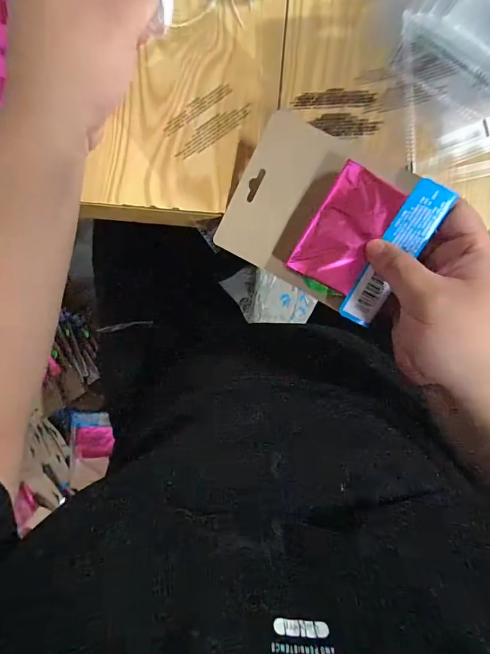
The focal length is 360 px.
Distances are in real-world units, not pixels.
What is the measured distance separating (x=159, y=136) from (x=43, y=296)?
16.5 centimetres

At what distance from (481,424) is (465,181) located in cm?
19.7

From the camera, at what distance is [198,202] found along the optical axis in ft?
1.004

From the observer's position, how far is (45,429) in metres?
0.698

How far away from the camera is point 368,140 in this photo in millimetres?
303

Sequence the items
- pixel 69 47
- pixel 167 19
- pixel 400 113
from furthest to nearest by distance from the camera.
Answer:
pixel 400 113
pixel 167 19
pixel 69 47

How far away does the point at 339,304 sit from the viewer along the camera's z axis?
291 mm

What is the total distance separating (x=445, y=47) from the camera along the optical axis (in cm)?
30.0

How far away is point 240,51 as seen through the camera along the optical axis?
12.36 inches

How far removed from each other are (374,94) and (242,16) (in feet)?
0.440

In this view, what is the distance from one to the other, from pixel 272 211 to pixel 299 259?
47 mm

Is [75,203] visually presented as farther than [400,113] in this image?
No

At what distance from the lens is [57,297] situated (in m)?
0.299

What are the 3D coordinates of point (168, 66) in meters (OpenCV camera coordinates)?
(-0.066, -0.224, 0.311)

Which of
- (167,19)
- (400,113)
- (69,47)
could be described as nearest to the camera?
(69,47)

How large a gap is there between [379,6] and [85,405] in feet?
2.442

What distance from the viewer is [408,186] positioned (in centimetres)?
25.7

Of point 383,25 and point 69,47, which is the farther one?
point 383,25

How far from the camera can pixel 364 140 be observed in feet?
0.992

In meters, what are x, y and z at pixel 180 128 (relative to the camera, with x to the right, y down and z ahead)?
(-0.055, -0.170, 0.310)

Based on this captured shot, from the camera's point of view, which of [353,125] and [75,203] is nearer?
[75,203]

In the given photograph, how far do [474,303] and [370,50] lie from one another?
23.3 cm

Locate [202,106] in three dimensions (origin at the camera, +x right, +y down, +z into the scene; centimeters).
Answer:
(-3.7, -18.9, 31.0)
